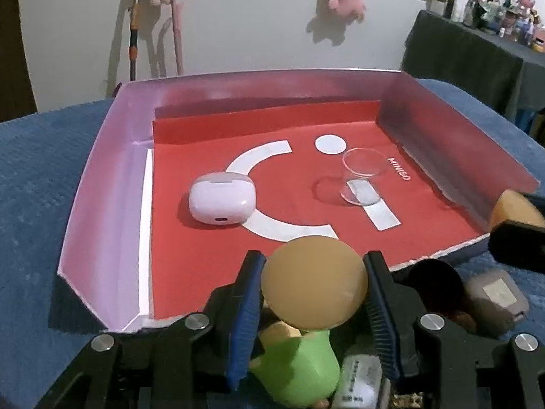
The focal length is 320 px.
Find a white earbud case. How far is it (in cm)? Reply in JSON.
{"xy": [221, 201], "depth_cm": 22.8}
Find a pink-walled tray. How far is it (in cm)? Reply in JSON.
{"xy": [98, 210], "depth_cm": 17.9}
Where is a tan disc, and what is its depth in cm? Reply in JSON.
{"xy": [313, 282], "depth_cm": 10.8}
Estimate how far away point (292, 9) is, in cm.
124.6
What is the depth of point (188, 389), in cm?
5.4
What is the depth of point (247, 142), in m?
0.325
